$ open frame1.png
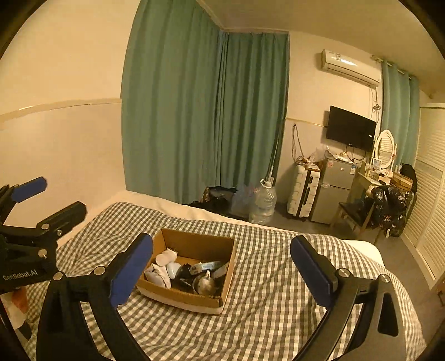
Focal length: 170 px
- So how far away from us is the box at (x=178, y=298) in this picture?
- 0.30 m
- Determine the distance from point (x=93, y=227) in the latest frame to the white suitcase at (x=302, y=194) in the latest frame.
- 1.91 m
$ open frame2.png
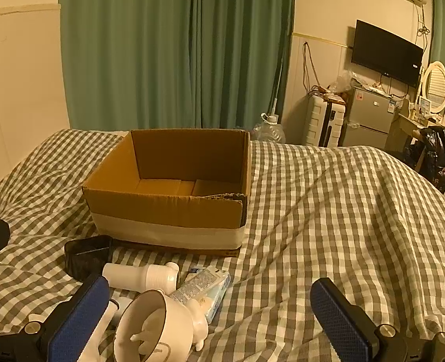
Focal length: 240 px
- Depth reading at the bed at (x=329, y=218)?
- 0.33 m
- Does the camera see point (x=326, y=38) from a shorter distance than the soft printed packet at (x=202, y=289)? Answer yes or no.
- No
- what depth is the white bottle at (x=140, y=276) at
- 0.26 m
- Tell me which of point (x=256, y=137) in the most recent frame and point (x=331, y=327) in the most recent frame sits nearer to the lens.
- Point (x=331, y=327) in the most recent frame
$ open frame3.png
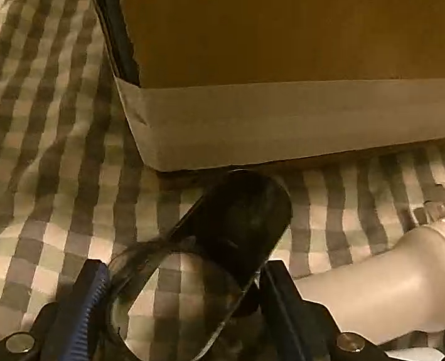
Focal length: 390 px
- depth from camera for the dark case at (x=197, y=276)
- 0.14 m
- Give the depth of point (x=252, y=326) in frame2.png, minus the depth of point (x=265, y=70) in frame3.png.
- 0.09 m
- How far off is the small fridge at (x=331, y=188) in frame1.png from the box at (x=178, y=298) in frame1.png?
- 1.94 m
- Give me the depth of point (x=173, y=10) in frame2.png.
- 1.59 m
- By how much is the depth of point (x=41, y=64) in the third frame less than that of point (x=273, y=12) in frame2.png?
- 1.62 m
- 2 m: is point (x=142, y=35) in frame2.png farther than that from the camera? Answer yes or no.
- No
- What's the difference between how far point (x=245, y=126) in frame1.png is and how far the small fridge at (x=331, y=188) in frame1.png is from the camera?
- 0.50 m
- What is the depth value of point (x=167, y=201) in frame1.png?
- 0.91 m
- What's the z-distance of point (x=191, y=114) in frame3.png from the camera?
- 0.12 m
